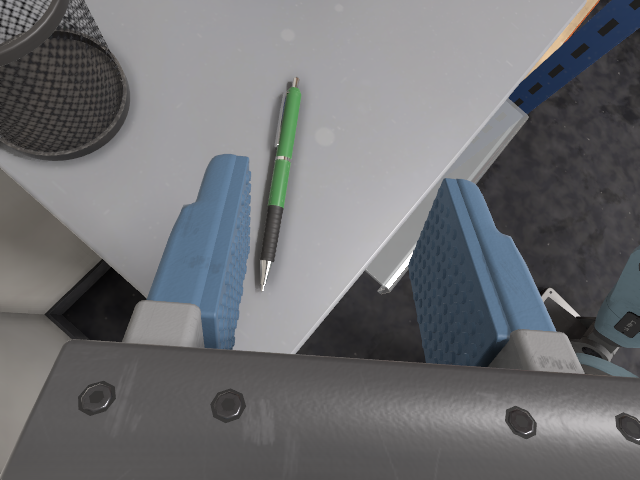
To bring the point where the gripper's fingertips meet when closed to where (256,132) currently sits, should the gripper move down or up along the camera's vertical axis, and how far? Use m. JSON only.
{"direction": "up", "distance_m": 0.062}

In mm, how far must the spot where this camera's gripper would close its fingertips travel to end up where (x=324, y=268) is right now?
138

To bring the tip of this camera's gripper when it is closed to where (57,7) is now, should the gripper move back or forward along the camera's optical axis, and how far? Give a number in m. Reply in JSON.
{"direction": "forward", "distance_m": 0.040}

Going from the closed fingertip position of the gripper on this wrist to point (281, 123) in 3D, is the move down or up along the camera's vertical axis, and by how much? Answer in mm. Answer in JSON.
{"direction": "up", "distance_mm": 66}

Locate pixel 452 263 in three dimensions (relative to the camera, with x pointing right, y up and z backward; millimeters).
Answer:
(33, -6, -108)

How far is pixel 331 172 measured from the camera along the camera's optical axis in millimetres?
279

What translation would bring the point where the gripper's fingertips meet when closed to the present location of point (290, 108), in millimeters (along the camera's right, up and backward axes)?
(-24, 77, -142)

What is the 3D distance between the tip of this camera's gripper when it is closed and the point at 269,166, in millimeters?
153

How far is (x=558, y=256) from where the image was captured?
4.207 feet

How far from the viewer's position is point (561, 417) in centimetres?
6.5

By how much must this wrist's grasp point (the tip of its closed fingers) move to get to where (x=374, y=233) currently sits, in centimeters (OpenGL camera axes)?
(3.0, -0.3, -14.5)

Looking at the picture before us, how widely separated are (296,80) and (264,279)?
132 millimetres

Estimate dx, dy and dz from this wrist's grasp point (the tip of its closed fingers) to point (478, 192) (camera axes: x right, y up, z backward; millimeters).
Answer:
(37, 6, 15)

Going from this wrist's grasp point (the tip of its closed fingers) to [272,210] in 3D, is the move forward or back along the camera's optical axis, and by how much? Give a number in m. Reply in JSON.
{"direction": "forward", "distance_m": 0.128}

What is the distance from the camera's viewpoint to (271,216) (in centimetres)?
25.8

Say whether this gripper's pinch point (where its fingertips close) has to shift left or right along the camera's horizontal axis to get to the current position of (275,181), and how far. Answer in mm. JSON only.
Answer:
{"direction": "left", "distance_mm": 33}

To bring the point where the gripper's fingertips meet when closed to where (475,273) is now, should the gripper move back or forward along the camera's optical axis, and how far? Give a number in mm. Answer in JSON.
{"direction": "back", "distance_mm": 36}

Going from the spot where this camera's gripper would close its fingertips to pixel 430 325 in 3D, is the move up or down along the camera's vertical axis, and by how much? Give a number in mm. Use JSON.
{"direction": "down", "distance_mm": 31}
